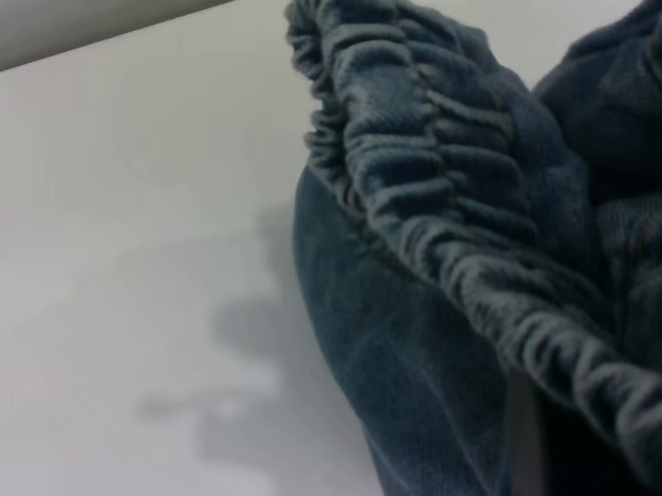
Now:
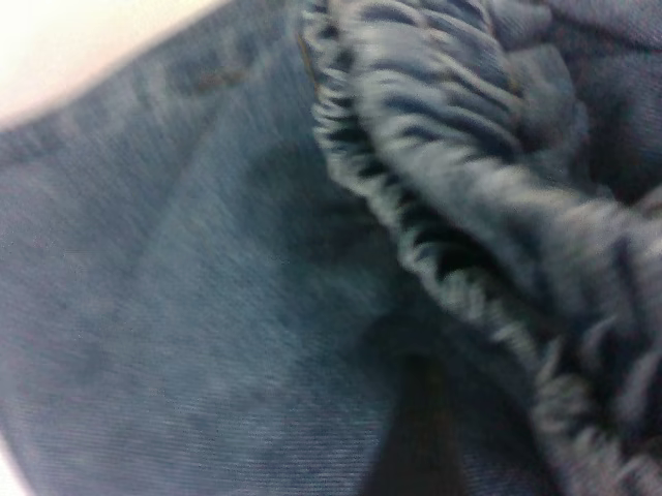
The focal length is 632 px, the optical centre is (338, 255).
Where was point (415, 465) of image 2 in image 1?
on the gripper
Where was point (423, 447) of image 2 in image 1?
on the gripper
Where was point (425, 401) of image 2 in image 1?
on the gripper
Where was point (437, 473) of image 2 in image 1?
on the gripper
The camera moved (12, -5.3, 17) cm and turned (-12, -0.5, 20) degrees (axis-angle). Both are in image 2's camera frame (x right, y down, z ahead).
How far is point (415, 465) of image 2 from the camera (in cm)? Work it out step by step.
In image 1: it moves with the camera, so can't triangulate
Estimated depth ≈ 8.8 cm
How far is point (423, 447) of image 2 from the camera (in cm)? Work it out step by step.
In image 1: it moves with the camera, so can't triangulate
Estimated depth ≈ 9.2 cm
